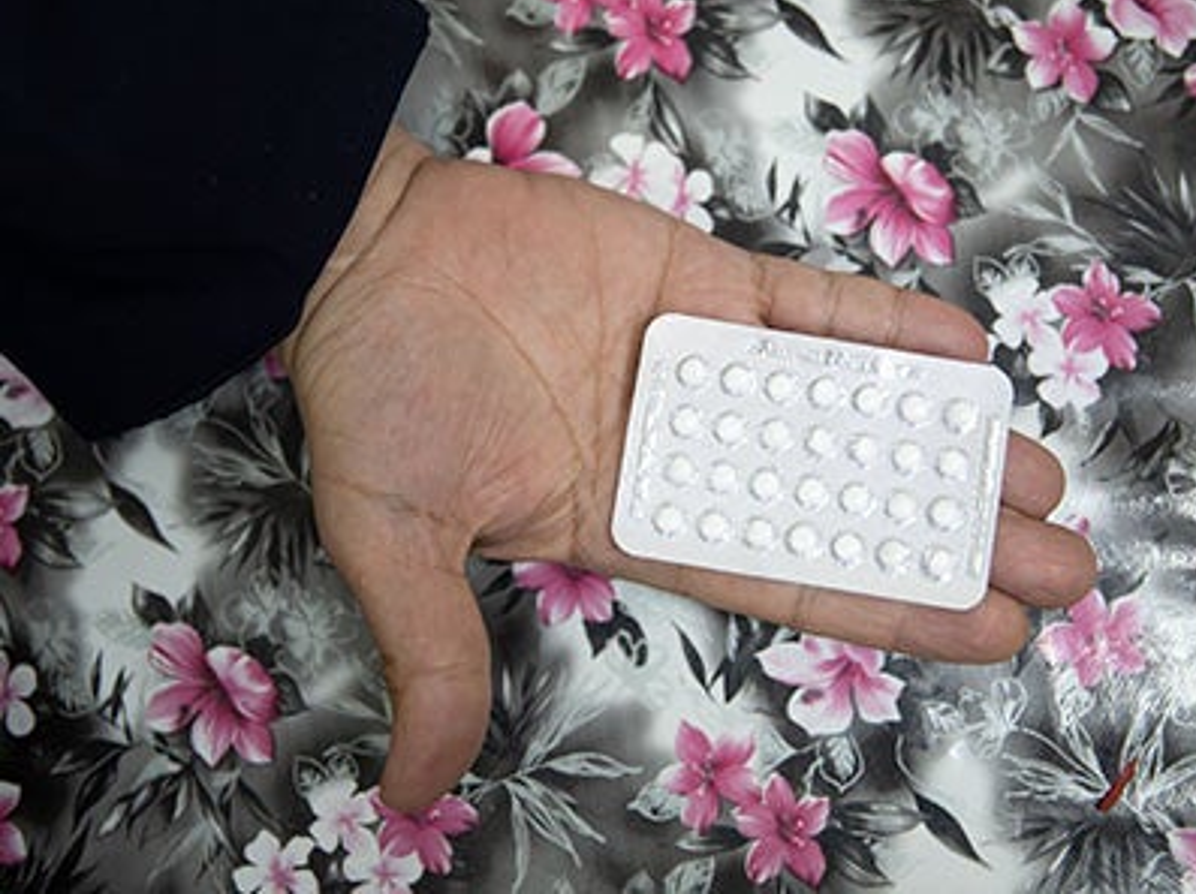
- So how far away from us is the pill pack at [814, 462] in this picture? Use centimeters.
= 45.8
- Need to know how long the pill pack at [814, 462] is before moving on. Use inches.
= 3.1
